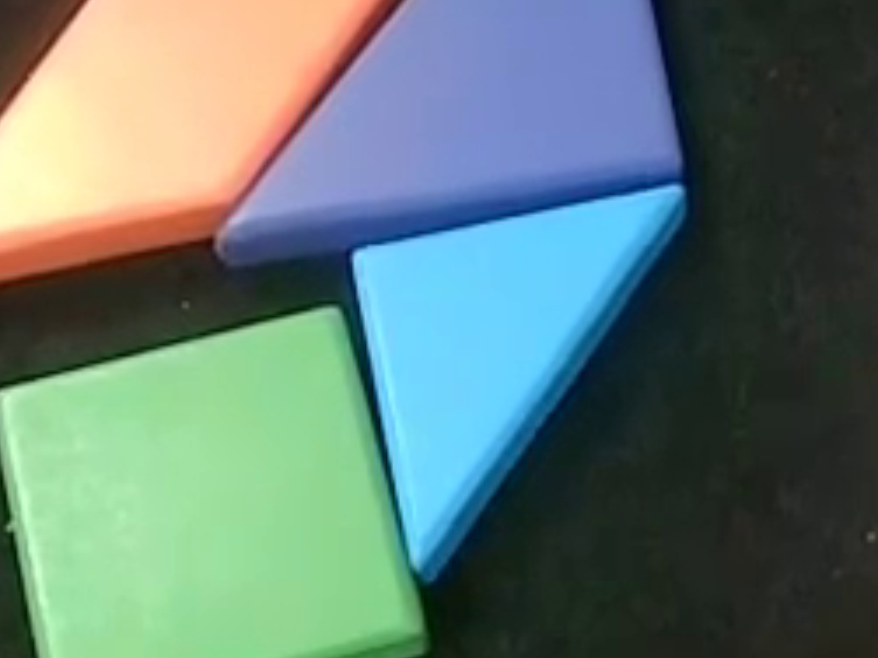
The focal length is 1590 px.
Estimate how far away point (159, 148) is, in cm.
15.6
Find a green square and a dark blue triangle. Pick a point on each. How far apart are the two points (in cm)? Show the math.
Green square: at (211, 523), depth ~ 14.6 cm
Dark blue triangle: at (491, 57), depth ~ 15.8 cm
Offset in the image plane ~ 5.3 cm
Depth offset = 15.8 - 14.6 = 1.2 cm
Total distance = sqrt(offset in the image plane**2 + depth offset**2) = sqrt(5.3**2 + 1.2**2) = 5.4 cm
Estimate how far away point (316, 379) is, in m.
0.149
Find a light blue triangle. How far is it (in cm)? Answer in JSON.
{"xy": [494, 348], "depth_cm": 15.1}
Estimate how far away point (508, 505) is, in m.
0.157
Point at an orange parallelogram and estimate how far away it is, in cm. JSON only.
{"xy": [190, 57], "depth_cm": 15.9}
